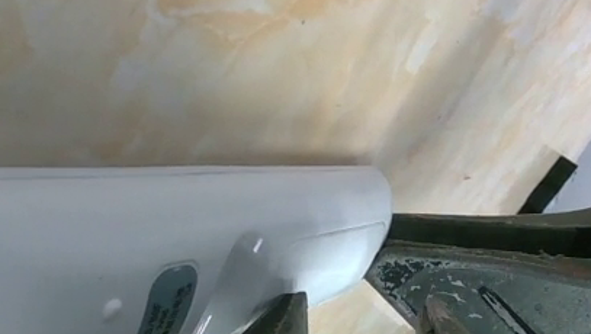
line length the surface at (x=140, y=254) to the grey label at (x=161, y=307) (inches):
0.5
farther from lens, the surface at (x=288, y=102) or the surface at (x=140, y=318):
surface at (x=288, y=102)
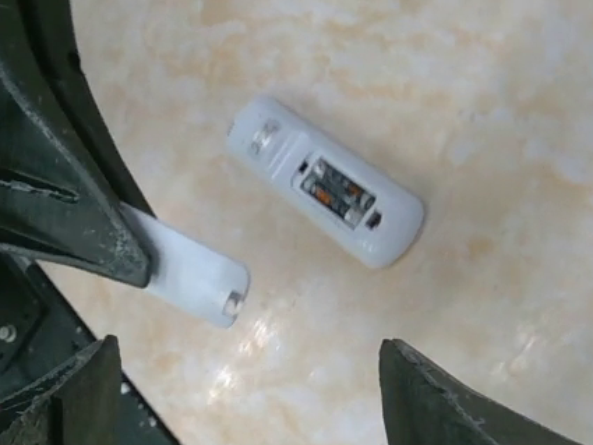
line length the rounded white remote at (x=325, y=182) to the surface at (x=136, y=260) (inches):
6.7
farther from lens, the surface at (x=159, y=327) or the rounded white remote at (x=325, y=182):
surface at (x=159, y=327)
